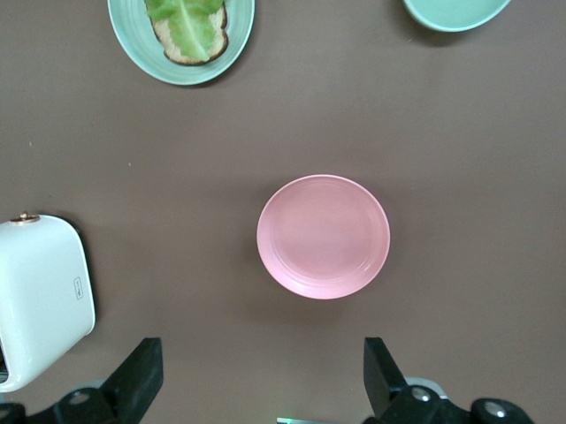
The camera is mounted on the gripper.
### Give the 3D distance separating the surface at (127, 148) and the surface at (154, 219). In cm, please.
Around 12.0 cm, point to point.

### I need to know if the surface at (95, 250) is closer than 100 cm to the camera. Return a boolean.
true

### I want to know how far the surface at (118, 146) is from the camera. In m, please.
Depth: 0.539 m.

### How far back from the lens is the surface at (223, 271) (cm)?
Roughly 57.9 cm.

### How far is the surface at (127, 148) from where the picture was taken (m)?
Roughly 0.538 m.

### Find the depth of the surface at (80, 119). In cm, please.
Maybe 53.3 cm.

